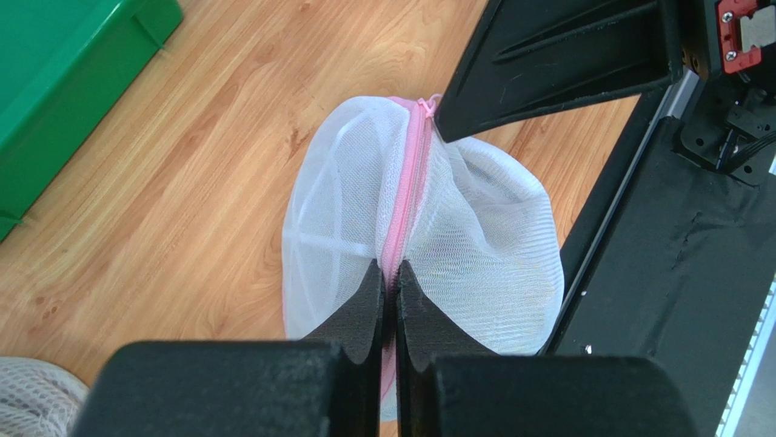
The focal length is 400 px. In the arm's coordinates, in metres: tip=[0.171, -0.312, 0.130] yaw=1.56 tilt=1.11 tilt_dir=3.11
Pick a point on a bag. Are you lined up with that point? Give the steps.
Bag: at (402, 196)
Spot straight below the gripper: (385, 291)
Error right in the picture ~ 0.004 m
Error up in the picture ~ 0.027 m
Picture right, in the arm's axes = (cos(yaw), sin(yaw)) = (cos(1.56), sin(1.56)) = (0.011, 1.000)
Picture up, in the arm's axes = (-sin(yaw), cos(yaw)) = (-1.000, 0.011)
Move = error right * picture right + error up * picture up = 0.004 * (0.011, 1.000) + 0.027 * (-1.000, 0.011) = (-0.027, 0.004) m
Goal = tip + move = (0.171, -0.312) + (-0.027, 0.004) = (0.144, -0.308) m
Length of the move = sqrt((-0.027)**2 + 0.004**2) = 0.027 m
Lined up (within 0.02 m)? 0.027 >= 0.02, so no
